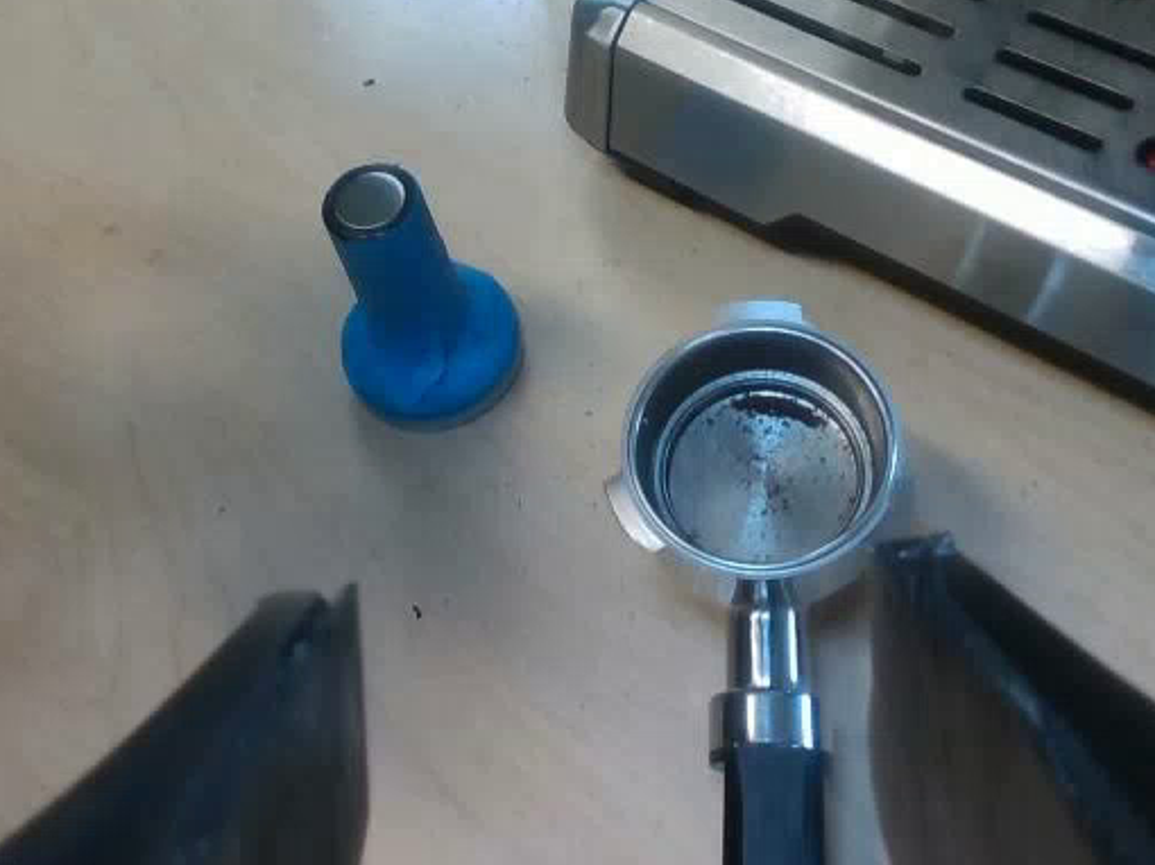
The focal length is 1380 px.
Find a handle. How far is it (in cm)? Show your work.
Position in the image: (775, 782)
Endpoints: (725, 809), (823, 809)
Apparent size = 823 - 725 = 98 px
Actual size ≈ 2.0 cm
Depth = focal length · actual size / apparent size = 1380 · 2.0 / 98 = 28.2 cm
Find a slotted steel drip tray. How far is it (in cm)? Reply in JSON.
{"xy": [970, 46], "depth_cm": 35.7}
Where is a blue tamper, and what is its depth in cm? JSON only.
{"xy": [433, 329], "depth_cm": 36.6}
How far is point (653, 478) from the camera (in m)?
0.303
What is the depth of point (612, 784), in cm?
32.2
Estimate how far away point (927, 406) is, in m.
0.365
